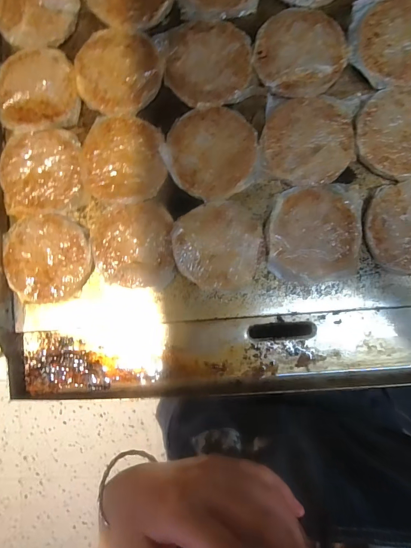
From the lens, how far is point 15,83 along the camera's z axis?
412mm

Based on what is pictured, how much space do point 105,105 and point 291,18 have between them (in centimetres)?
23.7

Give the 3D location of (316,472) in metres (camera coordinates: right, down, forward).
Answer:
(0.085, 0.153, 0.260)

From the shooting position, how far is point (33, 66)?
40.8 centimetres

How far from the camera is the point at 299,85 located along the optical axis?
0.385 m

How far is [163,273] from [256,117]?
21.5cm

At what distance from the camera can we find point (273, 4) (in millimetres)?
414

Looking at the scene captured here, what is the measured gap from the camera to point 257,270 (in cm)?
39.6

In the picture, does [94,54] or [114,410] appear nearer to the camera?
[94,54]

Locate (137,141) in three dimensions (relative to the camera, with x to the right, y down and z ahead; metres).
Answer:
(-0.081, -0.156, 0.398)

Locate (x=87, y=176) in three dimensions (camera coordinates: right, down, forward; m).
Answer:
(-0.141, -0.116, 0.401)

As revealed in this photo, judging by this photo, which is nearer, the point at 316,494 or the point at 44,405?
the point at 316,494

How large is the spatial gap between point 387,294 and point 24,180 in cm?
44.9

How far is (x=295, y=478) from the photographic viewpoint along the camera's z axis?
253 mm

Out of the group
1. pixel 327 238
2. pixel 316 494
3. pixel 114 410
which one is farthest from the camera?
pixel 114 410

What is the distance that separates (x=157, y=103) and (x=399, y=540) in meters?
0.462

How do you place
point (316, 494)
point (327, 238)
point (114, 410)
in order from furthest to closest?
point (114, 410) > point (327, 238) > point (316, 494)

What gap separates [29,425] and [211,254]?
4.964ft

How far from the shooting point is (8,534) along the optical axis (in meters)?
1.406

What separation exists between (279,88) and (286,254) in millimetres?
192

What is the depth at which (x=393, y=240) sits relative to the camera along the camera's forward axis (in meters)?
0.377

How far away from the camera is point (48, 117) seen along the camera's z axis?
403mm

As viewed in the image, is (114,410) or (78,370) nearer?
(78,370)
